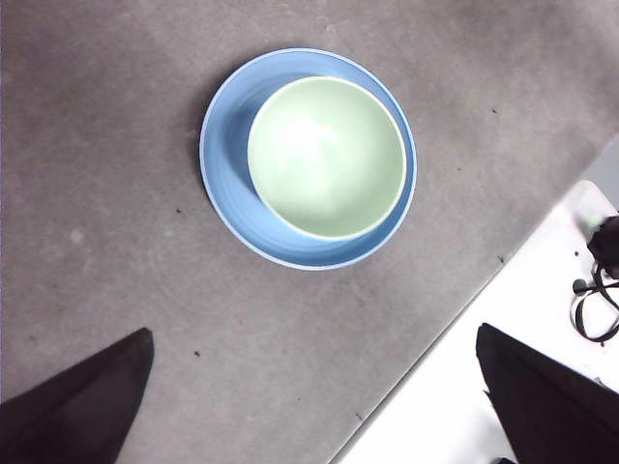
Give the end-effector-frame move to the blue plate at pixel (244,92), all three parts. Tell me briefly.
6.6 cm to the left, 5.1 cm up and 30.7 cm forward.
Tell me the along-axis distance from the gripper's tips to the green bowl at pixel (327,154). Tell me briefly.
31.1 cm.
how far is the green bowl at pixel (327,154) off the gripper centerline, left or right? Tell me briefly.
That's 0.9 cm to the right.
